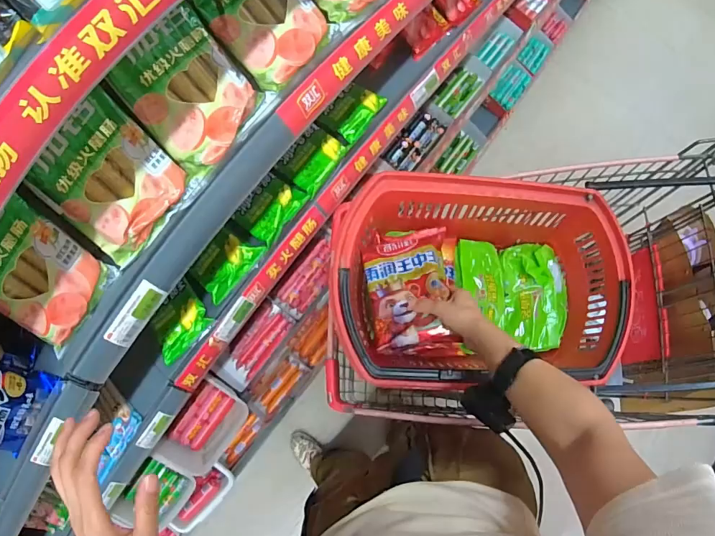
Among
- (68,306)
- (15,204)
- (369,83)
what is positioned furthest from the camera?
(369,83)

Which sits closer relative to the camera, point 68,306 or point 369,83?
point 68,306

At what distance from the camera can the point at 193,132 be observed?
1.351 feet

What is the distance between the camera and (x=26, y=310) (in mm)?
350

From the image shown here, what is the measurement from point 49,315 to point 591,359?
0.749 m

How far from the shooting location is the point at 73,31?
20.4cm

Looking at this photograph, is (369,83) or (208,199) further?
(369,83)

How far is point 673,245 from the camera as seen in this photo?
672mm

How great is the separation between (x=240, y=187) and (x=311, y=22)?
20.1 cm

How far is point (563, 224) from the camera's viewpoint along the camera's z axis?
0.739m

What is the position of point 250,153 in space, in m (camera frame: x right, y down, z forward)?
(-0.116, -0.124, 0.459)

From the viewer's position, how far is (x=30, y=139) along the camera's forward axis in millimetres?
218

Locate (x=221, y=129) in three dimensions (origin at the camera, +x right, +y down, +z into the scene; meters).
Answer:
(-0.141, -0.144, 0.428)

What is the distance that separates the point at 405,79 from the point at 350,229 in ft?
0.962

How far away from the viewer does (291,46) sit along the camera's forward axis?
0.430 meters

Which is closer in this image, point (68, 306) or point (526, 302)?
point (68, 306)

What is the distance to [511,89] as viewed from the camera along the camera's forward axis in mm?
1241

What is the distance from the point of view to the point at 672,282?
0.680 m

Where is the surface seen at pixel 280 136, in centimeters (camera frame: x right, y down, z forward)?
(-8.6, -14.6, 47.5)

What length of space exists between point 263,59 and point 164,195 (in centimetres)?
17.4

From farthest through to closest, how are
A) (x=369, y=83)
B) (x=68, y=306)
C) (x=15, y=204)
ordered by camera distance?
1. (x=369, y=83)
2. (x=68, y=306)
3. (x=15, y=204)

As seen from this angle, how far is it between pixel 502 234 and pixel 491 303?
0.421 ft

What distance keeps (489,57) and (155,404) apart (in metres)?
1.089
